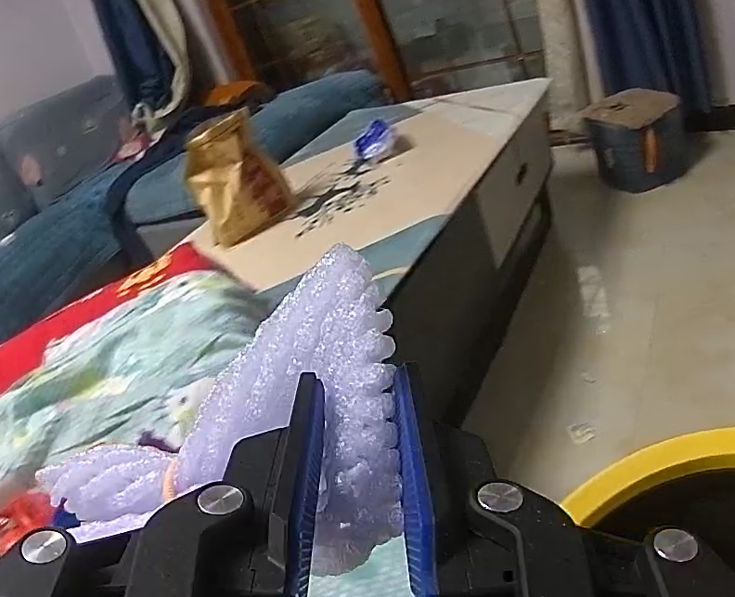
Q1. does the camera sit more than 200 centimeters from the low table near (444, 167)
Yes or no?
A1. No.

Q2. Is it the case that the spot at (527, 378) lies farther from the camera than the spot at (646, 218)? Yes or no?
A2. No.

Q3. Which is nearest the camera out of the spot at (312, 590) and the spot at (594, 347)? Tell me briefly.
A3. The spot at (312, 590) is closest.

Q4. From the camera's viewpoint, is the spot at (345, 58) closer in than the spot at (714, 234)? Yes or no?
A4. No.

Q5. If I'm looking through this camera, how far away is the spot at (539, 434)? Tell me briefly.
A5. 101.5 centimeters.

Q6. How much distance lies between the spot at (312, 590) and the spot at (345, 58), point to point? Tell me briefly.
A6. About 262.1 centimeters apart.

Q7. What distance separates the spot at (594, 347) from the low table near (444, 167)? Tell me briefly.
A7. Somewhere around 49.6 centimeters.

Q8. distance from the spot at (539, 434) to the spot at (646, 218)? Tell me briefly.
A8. Roughly 80.2 centimeters in a straight line.

